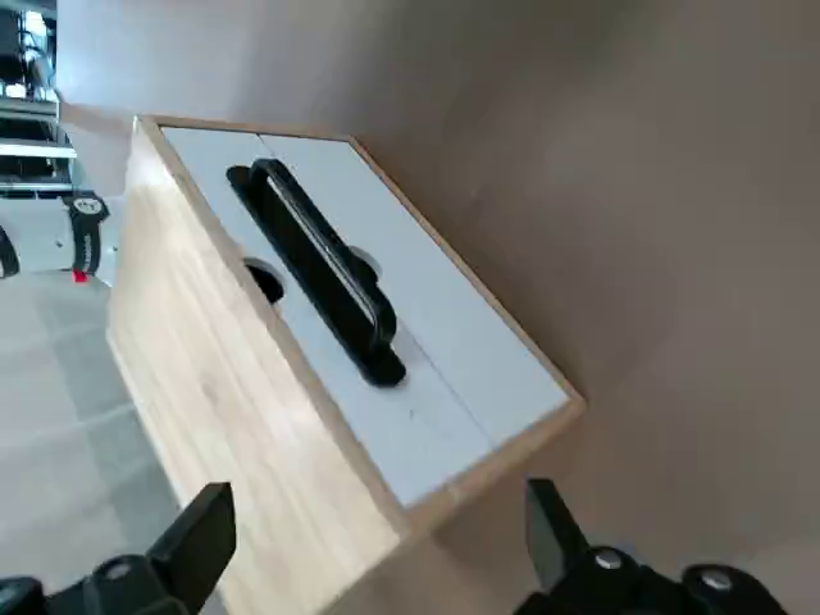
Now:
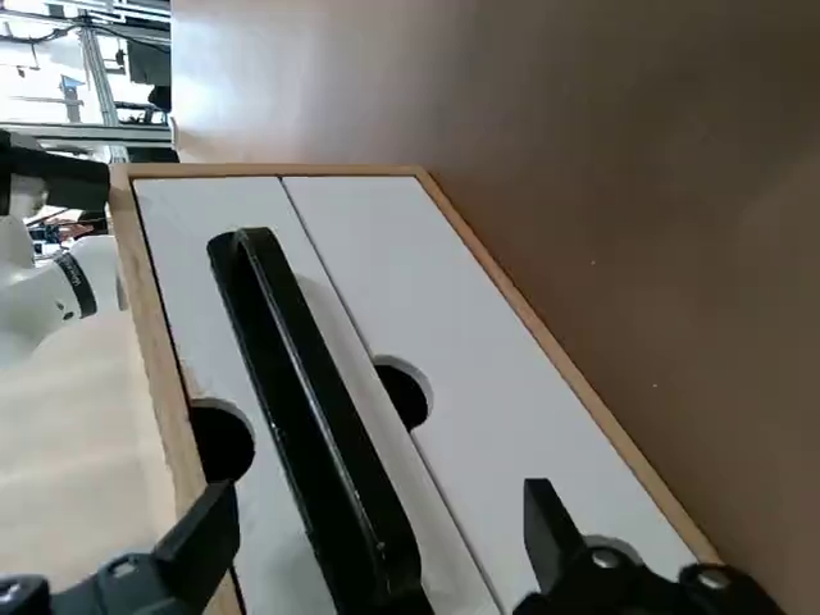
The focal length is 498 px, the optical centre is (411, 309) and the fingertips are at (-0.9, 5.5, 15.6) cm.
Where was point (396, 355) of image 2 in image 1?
[356, 245]
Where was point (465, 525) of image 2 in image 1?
[407, 326]
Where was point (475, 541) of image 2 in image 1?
[414, 333]
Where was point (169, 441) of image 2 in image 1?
[241, 277]
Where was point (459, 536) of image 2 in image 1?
[406, 332]
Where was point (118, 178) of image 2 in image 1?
[149, 125]
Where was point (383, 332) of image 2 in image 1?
[345, 233]
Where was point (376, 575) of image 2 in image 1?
[375, 327]
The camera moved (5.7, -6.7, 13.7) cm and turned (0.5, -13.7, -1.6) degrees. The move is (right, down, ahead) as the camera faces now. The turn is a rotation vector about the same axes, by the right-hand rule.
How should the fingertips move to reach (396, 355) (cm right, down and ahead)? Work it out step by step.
In image 1: (356, 245)
Lens distortion: small
Without the rotation = (356, 245) rotated by (-0.5, 13.7, 1.6) degrees = (477, 249)
Shift in y = 249 - 355 = -106 px
Pixels from centre = 249 - 309 = -60 px
Depth = (focal length * move down - pixels from centre * move ahead) / shift = (498 * (-6.7) - (-60) * 13.7) / (-106) = (-3336.6 - (-822)) / (-106) = -2514.6 / (-106) = 23.7 cm
Right of the camera = (x - centre x) * depth / focal length = (396 - 411) * 23.7 / 498 = -0.7 cm
Down from the camera = (y - centre y) * depth / focal length = (355 - 309) * 23.7 / 498 = 2.2 cm
Offset = (right, down, depth) - fingertips = (-0.7, 2.2, 23.7) - (-0.9, 5.5, 15.6) = (0.2, -3.3, 8.1) cm
Between the fingers? no
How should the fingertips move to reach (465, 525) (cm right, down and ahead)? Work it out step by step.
In image 1: (407, 326)
Lens distortion: small
Without the rotation = (407, 326) rotated by (-0.5, 13.7, 1.6) degrees = (528, 332)
Shift in y = 332 - 525 = -193 px
Pixels from centre = 332 - 309 = 23 px
Depth = (focal length * move down - pixels from centre * move ahead) / shift = (498 * (-6.7) - 23 * 13.7) / (-193) = (-3336.6 - 315.1) / (-193) = -3651.7 / (-193) = 18.9 cm
Right of the camera = (x - centre x) * depth / focal length = (465 - 411) * 18.9 / 498 = 2.0 cm
Down from the camera = (y - centre y) * depth / focal length = (525 - 309) * 18.9 / 498 = 8.2 cm
Offset = (right, down, depth) - fingertips = (2.0, 8.2, 18.9) - (-0.9, 5.5, 15.6) = (2.9, 2.7, 3.3) cm
Between the fingers? no
